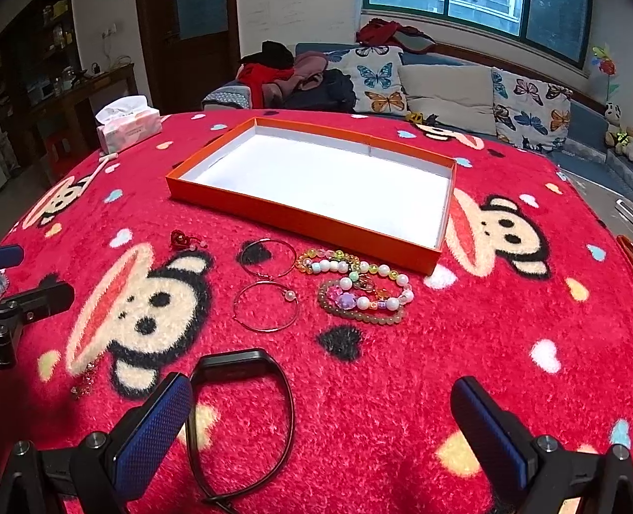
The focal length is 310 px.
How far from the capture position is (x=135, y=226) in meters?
0.31

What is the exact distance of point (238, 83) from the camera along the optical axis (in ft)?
4.52

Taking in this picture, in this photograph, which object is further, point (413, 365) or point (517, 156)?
point (517, 156)

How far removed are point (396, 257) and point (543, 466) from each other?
0.709ft

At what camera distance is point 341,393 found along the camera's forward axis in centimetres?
17.8

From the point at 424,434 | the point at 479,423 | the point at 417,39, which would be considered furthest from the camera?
the point at 417,39

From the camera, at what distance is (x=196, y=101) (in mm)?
2274

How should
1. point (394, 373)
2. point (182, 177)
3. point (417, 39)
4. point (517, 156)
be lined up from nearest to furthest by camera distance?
point (394, 373), point (182, 177), point (517, 156), point (417, 39)

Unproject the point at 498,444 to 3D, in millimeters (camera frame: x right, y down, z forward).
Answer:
(51, 51, 63)

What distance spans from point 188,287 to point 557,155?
2.12 meters

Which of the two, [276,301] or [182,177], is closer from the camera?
[276,301]

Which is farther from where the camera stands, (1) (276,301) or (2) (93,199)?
(2) (93,199)

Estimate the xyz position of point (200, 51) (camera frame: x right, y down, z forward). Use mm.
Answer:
(-939, -1703, 1980)

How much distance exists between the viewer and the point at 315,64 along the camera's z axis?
4.858 feet

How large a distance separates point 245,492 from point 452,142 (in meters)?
0.55

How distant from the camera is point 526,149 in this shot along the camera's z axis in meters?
1.45

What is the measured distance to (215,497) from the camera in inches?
4.79

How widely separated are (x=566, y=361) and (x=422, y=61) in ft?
6.29

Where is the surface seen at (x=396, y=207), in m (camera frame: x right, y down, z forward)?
(0.086, -0.054, 0.321)

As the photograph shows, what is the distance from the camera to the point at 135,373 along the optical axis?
0.598ft

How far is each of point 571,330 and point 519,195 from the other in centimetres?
22.1

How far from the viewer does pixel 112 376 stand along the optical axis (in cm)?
17.9

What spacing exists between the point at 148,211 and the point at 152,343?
190mm
